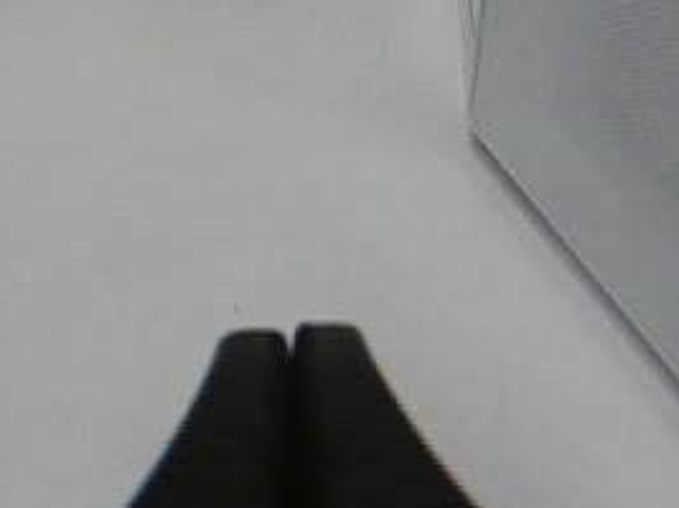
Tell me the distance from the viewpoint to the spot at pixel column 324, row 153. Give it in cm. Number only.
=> 47.5
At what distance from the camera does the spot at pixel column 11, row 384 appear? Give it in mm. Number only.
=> 411
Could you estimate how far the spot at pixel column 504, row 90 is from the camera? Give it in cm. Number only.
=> 43.4
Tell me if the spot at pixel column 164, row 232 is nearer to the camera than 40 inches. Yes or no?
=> yes
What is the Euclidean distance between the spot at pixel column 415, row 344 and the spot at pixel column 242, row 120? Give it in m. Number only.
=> 0.122
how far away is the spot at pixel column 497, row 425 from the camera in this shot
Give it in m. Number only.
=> 0.403
